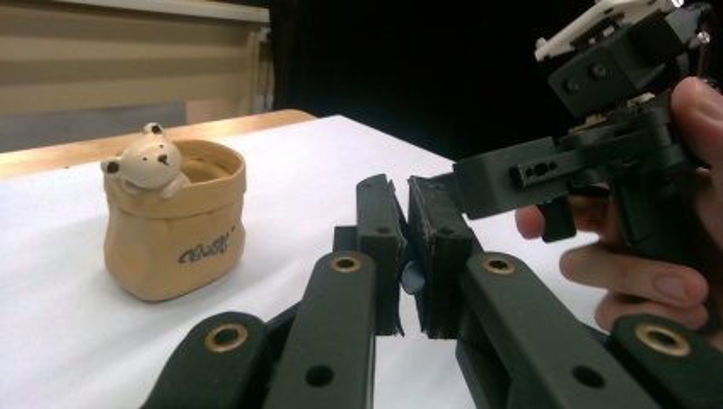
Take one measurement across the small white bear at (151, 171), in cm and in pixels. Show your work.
Physical span ≈ 3.1 cm
Edges: (129, 145), (172, 196)
Apparent span = √((172 - 129)² + (196 - 145)²) = 67 px
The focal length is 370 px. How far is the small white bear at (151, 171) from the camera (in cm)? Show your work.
Depth = focal length × physical span / apparent span = 370 × 3.1 / 67 = 17.1 cm
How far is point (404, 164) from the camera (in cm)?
48.6
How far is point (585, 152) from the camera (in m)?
0.141
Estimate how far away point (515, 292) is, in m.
0.067
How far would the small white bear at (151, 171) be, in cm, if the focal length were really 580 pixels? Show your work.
Depth = focal length × physical span / apparent span = 580 × 3.1 / 67 = 26.8 cm
